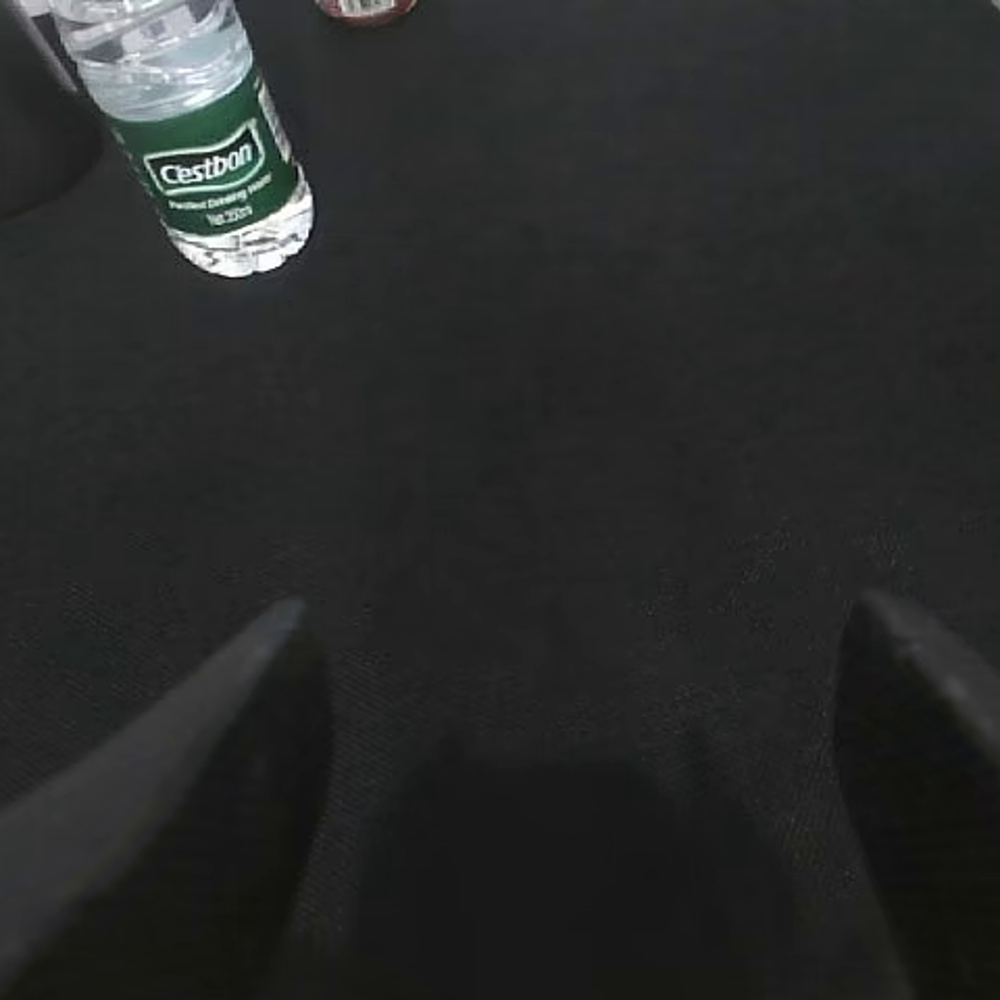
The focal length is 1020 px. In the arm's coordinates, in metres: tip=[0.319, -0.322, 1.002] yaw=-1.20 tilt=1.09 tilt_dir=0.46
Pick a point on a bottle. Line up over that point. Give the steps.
Bottle: at (167, 67)
Where the gripper would land: (695, 976)
Offset right in the image: about -0.143 m
Offset up in the image: about 0.258 m
Image right, in the arm's axes = (cos(yaw), sin(yaw)) = (cos(-1.20), sin(-1.20)) = (0.362, -0.932)
Image up, in the arm's axes = (-sin(yaw), cos(yaw)) = (0.932, 0.362)
Move = offset right * image right + offset up * image up = -0.143 * (0.362, -0.932) + 0.258 * (0.932, 0.362) = (0.189, 0.227) m
New position = tip + move = (0.319, -0.322) + (0.189, 0.227) = (0.508, -0.095) m
Distance to move = sqrt(0.189^2 + 0.227^2) = 0.295 m
Lined up before the move (within 0.02 m)? 0.295 >= 0.02, so no
